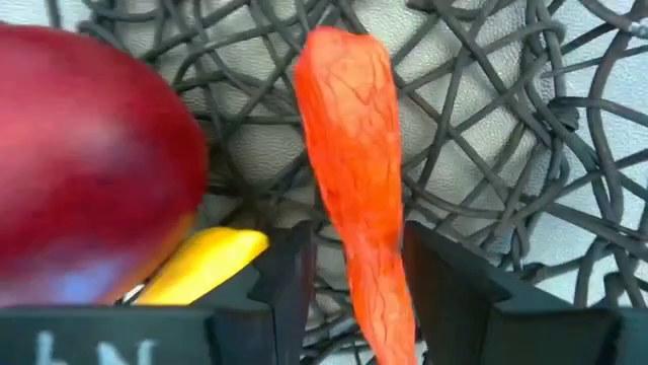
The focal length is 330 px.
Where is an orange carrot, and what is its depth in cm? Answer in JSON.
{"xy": [353, 152], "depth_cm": 9.9}
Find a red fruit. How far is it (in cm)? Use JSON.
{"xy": [91, 152], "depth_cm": 7.4}
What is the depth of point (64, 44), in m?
0.080
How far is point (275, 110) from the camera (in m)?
0.137
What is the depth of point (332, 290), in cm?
15.0
